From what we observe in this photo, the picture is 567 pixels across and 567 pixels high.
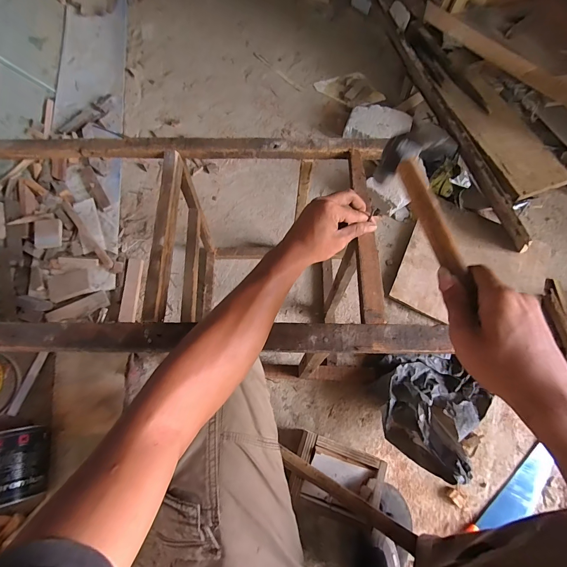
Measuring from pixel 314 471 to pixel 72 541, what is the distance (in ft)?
1.508

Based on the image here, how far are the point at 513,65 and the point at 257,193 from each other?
100.4 centimetres

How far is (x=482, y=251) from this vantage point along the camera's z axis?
0.865 meters

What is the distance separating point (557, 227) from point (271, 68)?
3.624 ft

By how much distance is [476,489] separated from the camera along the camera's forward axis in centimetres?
66.3

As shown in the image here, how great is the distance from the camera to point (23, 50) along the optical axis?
1027 mm

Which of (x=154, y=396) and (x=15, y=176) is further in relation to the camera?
(x=15, y=176)

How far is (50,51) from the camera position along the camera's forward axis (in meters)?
1.101

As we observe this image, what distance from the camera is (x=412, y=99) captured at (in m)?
1.114

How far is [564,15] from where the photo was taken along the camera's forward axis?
119.0cm

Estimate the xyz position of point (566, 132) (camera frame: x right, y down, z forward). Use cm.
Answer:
(93.6, -49.9, 102.4)

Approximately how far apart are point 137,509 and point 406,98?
52.59 inches

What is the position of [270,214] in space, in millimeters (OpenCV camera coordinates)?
(-39, -203, 907)

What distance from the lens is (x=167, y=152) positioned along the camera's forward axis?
19.06 inches

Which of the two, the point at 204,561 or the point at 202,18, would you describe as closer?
the point at 204,561

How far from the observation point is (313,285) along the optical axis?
2.703 ft

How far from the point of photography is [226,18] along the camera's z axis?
1.257 meters

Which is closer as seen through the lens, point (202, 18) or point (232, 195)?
point (232, 195)

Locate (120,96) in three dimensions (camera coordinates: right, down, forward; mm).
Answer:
(-555, -638, 1054)

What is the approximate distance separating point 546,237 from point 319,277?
70.5 centimetres

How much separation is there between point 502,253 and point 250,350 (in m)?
0.850

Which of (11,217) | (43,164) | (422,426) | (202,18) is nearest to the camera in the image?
(422,426)

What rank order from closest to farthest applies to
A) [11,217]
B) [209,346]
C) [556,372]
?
[556,372]
[209,346]
[11,217]
